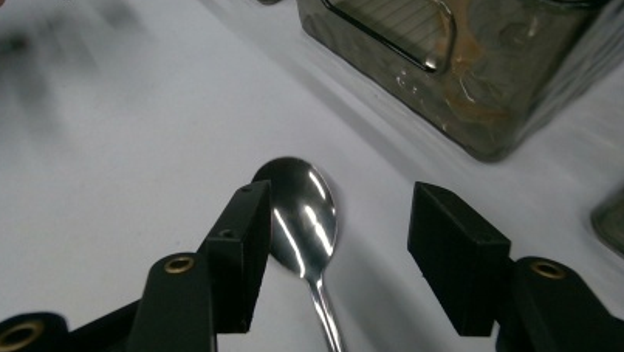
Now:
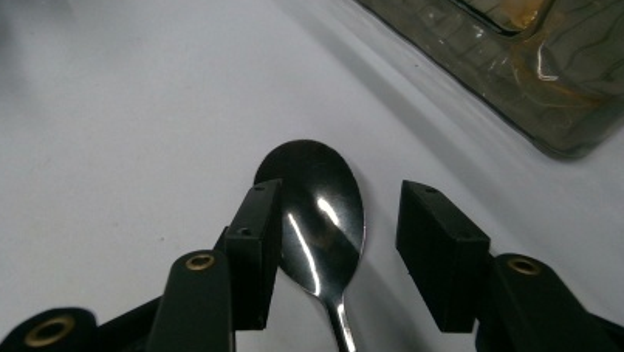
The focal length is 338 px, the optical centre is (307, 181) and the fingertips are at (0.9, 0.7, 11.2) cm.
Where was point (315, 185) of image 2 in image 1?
[296, 191]
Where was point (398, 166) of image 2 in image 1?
[363, 174]
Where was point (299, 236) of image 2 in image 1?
[286, 232]
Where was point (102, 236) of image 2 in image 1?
[129, 243]
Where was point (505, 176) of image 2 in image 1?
[445, 177]
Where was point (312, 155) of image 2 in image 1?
[293, 168]
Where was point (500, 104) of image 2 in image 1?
[440, 123]
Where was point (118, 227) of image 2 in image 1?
[141, 235]
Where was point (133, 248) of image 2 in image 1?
[155, 252]
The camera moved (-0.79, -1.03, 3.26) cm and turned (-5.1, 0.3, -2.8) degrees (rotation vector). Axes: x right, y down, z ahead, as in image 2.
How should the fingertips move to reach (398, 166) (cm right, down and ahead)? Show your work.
Same point in image 1: (363, 174)
Lens distortion: small
With the camera's turn undone = (363, 174) rotated by (5.1, -0.3, 2.8) degrees = (362, 147)
Parallax in x = 362 − 398 = -36 px
Pixels from centre = 362 − 307 = 55 px
Depth = (focal length × move right − pixels from centre × move ahead) ÷ parallax = (338 × (-0.79) − 55 × 3.26) ÷ (-36) = (-267.02 − 179.3) ÷ (-36) = -446.32 ÷ (-36) = 12.4 cm
Right of the camera = (x − centre x) × depth ÷ focal length = (398 − 307) × 12.4 ÷ 338 = 3.3 cm
Down from the camera = (y − centre y) × depth ÷ focal length = (166 − 181) × 12.4 ÷ 338 = -0.6 cm
From the fingertips = (right, down, depth) − fingertips = (3.3, -0.6, 12.4) − (0.9, 0.7, 11.2) = (2.4, -1.3, 1.2) cm
Between the fingers? maybe
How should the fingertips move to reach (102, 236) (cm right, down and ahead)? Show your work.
Same point in image 1: (129, 243)
Lens distortion: small
With the camera's turn undone = (129, 243) rotated by (5.1, -0.3, 2.8) degrees = (127, 204)
Parallax in y = 204 − 236 = -32 px
Pixels from centre = 204 − 181 = 23 px
Depth = (focal length × move down − pixels from centre × move ahead) ÷ parallax = (338 × (-1.03) − 23 × 3.26) ÷ (-32) = (-348.14 − 74.98) ÷ (-32) = -423.12 ÷ (-32) = 13.2 cm
Right of the camera = (x − centre x) × depth ÷ focal length = (102 − 307) × 13.2 ÷ 338 = -8.0 cm
Down from the camera = (y − centre y) × depth ÷ focal length = (236 − 181) × 13.2 ÷ 338 = 2.1 cm
From the fingertips = (right, down, depth) − fingertips = (-8.0, 2.1, 13.2) − (0.9, 0.7, 11.2) = (-8.9, 1.4, 2.0) cm
Between the fingers? no
